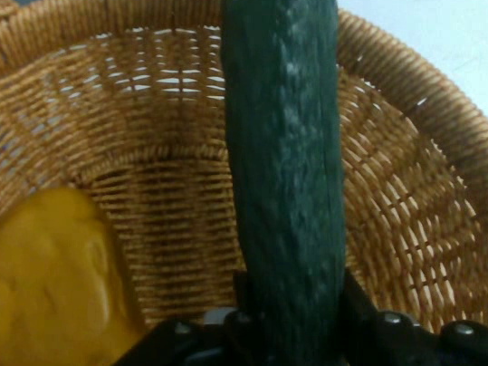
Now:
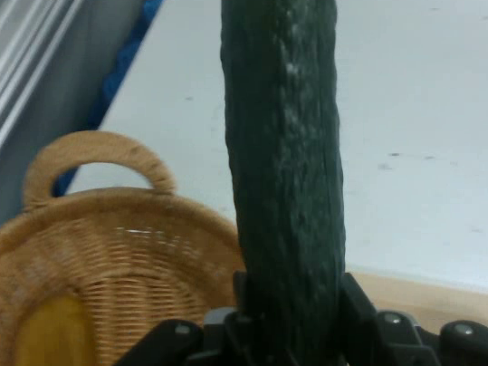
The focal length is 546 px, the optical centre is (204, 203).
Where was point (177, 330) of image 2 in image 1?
on the gripper
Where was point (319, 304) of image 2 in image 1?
moved
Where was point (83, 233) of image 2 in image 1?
[83, 87]
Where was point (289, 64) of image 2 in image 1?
moved
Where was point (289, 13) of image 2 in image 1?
moved
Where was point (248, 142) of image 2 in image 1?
moved
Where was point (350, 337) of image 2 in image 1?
on the gripper
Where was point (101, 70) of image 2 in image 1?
out of view
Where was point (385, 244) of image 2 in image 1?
out of view
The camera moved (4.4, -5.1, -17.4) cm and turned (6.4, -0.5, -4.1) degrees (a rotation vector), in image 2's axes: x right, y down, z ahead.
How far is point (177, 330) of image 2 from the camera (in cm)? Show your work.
Same point in image 1: it moves with the camera, so can't triangulate
Depth ≈ 13.1 cm
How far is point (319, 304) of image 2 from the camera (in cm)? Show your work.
Same point in image 1: it moved, so can't triangulate
Depth ≈ 15.1 cm
